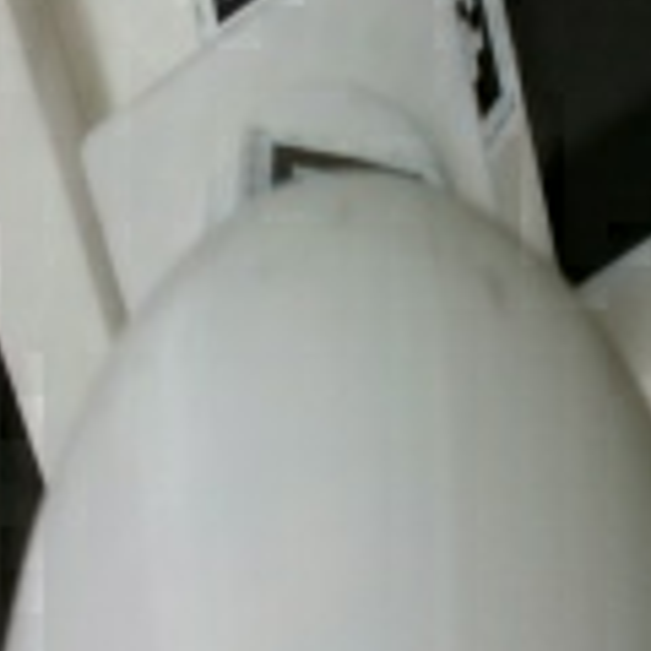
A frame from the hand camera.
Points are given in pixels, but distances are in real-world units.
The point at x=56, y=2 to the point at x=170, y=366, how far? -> 4.7 inches
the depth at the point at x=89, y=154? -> 5.0 inches
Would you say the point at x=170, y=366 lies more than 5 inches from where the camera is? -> no
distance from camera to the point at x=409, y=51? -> 4.9 inches
